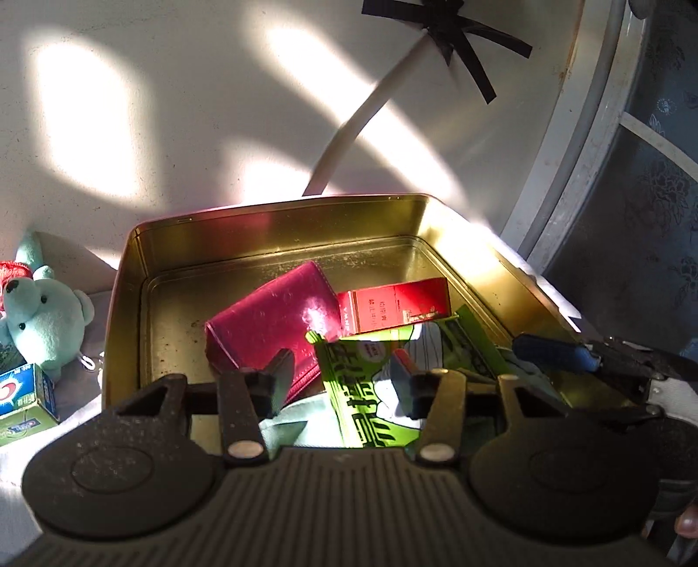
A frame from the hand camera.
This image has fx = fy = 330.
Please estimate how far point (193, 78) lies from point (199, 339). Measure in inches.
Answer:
~7.7 inches
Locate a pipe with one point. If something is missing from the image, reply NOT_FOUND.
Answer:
(362, 118)
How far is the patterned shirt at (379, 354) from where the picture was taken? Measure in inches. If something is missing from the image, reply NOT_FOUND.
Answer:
NOT_FOUND
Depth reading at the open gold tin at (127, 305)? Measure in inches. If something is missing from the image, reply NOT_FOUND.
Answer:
~7.6 inches
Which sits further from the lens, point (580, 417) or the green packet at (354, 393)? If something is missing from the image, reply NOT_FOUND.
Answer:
The green packet at (354, 393)
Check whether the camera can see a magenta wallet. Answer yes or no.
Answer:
Yes
